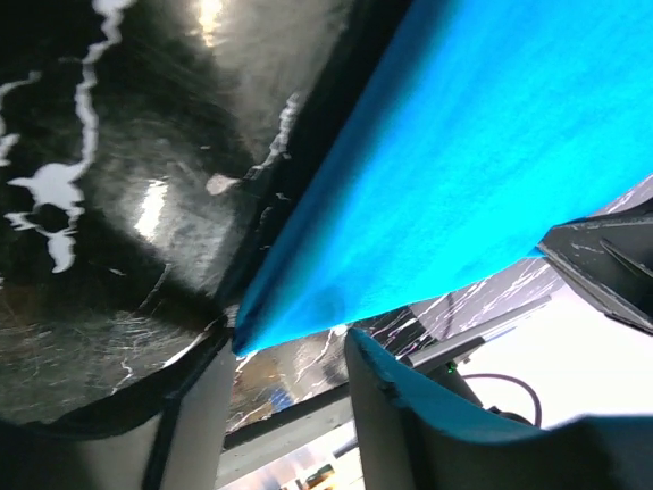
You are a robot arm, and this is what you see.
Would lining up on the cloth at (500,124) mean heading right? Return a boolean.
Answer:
true
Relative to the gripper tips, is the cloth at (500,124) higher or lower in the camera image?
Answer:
higher
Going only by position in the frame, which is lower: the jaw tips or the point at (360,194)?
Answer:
the jaw tips
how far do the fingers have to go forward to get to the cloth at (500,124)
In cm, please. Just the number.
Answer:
1.6
